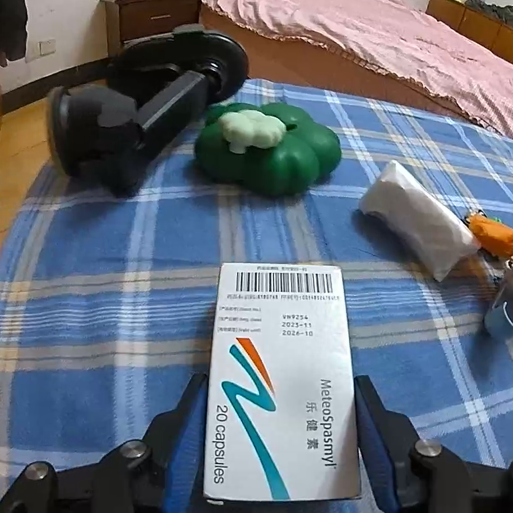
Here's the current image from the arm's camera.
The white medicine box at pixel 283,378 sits 11 cm from the camera.
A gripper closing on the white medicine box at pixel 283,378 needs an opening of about 5 cm.
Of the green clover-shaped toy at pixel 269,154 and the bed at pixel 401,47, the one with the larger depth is the bed.
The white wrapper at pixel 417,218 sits 17 cm from the camera.
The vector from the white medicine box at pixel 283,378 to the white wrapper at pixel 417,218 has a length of 12 cm.
